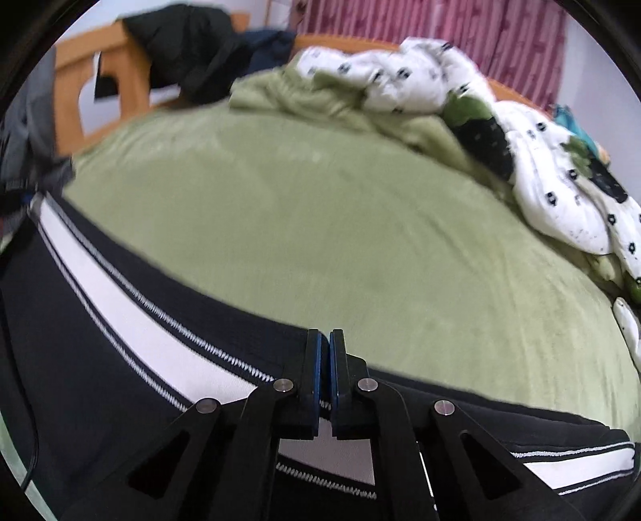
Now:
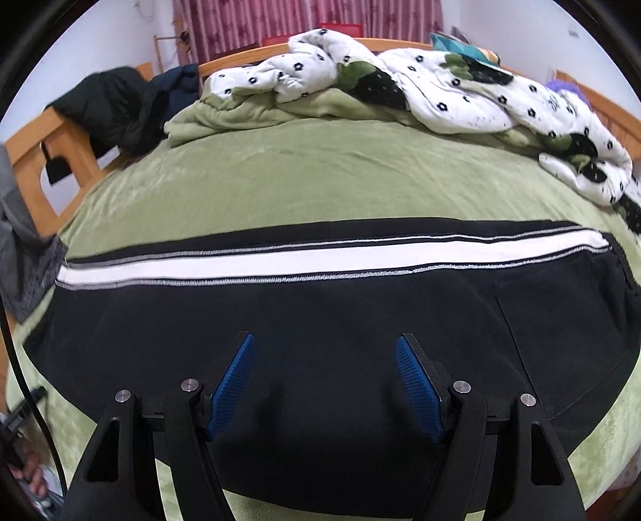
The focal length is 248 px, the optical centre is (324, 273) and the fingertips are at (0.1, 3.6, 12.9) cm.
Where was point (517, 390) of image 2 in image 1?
out of view
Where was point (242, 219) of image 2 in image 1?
[230, 263]
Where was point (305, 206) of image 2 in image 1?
[326, 288]
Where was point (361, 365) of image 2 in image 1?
out of view
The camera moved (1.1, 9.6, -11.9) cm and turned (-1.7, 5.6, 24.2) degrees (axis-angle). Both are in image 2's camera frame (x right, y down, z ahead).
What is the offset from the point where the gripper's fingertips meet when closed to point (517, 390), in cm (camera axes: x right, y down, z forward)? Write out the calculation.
In image 1: out of view, so can't triangulate
Estimated depth ≈ 13.6 cm
Right of the camera ≈ 15.5 cm
Down from the camera ≈ 9.4 cm
From the fingertips = (right, down, depth) - fingertips = (15.5, 9.4, 13.6) - (0.1, 3.6, 12.9) = (15.4, 5.8, 0.7) cm
Between the fingers? no
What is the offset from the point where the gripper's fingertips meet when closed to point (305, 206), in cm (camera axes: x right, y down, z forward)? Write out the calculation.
In image 1: (326, 288)
Lens distortion: small
Without the rotation = (326, 288) rotated by (1.7, -5.6, -24.2) degrees = (307, 284)
Shift in y = 284 - 206 = 78 px
Pixels from centre = 284 - 273 = 11 px
Depth = (focal length × move down - pixels from centre × move ahead) / shift = (248 × 9.6 - 11 × (-11.9)) / 78 = (2380.8 - (-130.9)) / 78 = 2511.7 / 78 = 32.2 cm
Right of the camera ≈ -2.6 cm
Down from the camera ≈ -8.9 cm
From the fingertips = (right, down, depth) - fingertips = (-2.6, -8.9, 32.2) - (0.1, 3.6, 12.9) = (-2.7, -12.5, 19.3) cm
Between the fingers? no
